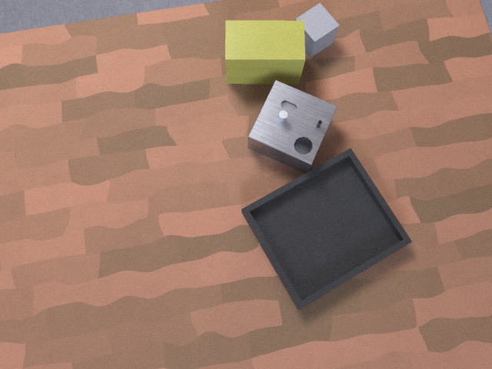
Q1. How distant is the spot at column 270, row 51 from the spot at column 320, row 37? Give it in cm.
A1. 7.0 cm.

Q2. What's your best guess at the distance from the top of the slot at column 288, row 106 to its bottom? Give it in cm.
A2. 0.5 cm.

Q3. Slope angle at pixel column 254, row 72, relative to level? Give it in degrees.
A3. 90°.

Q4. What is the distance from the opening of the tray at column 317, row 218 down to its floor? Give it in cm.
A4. 1.3 cm.

